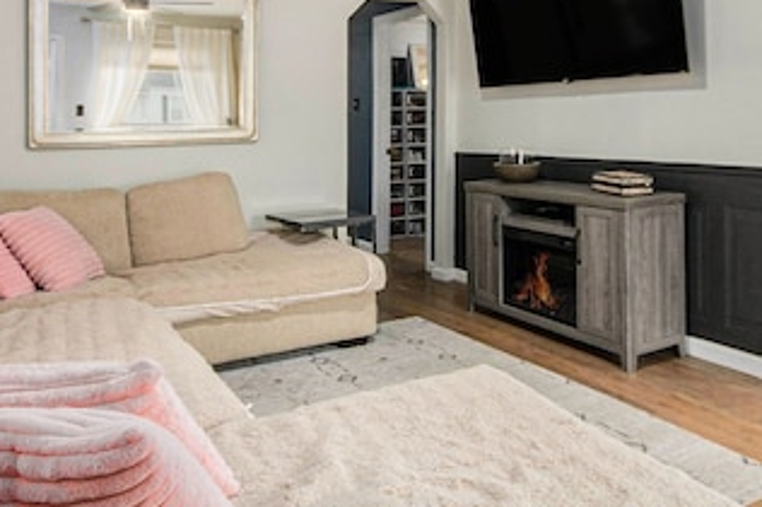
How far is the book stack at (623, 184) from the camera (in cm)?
376.2
